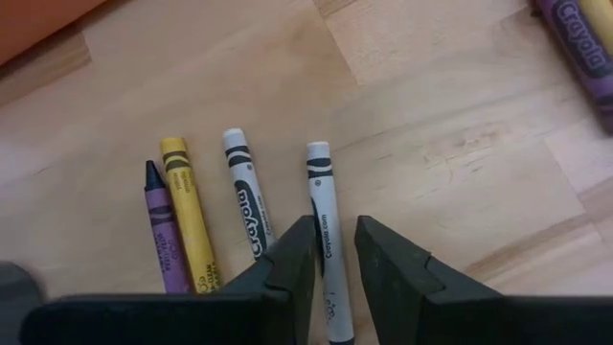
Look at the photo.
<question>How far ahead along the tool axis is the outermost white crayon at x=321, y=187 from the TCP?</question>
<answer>around 0.5 centimeters</answer>
